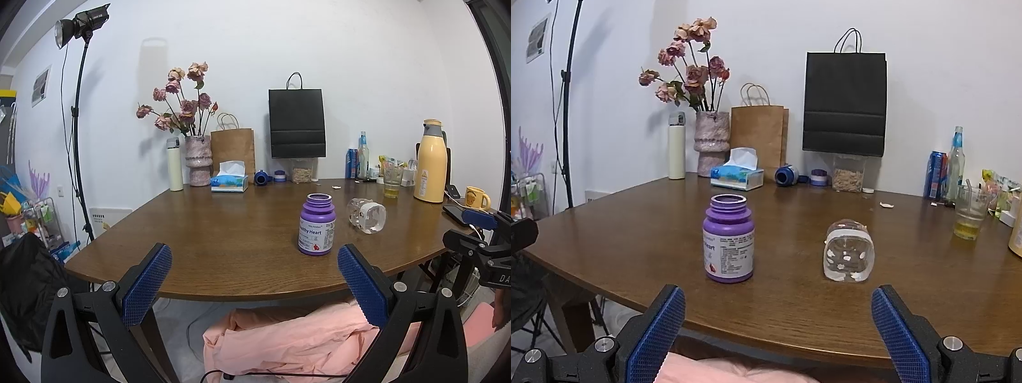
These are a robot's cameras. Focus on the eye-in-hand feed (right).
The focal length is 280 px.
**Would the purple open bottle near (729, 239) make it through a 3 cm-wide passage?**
No.

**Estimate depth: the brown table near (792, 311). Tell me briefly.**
Looks like 28.2 cm.

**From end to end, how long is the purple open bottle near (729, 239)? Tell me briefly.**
Looks like 10.9 cm.

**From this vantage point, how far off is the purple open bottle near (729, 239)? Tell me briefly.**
About 30.9 cm.

